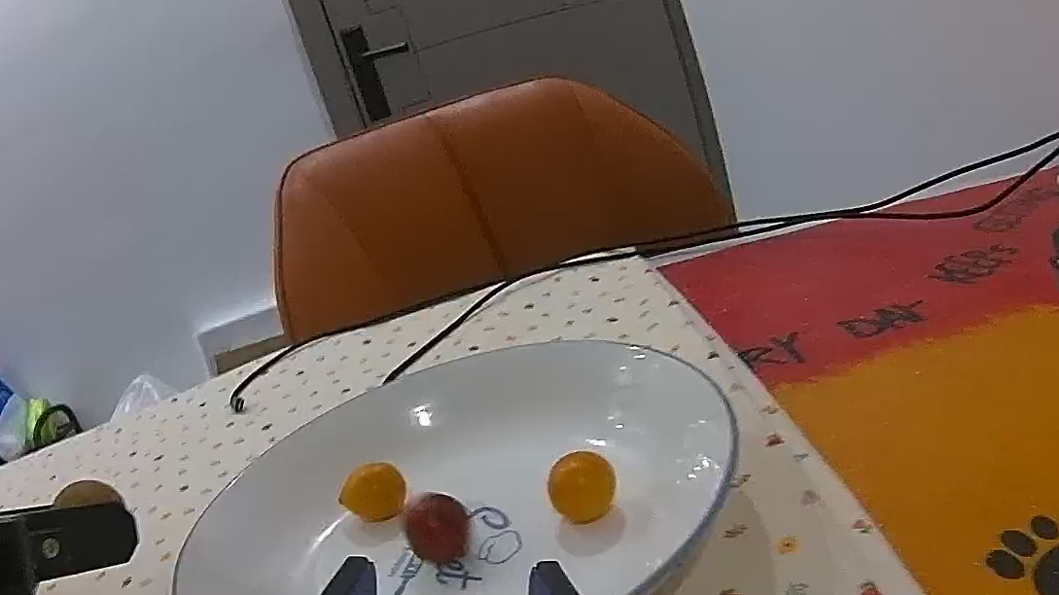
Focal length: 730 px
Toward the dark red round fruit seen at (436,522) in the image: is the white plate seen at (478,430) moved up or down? down
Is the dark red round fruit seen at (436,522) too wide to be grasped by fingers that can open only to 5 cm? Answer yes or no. no
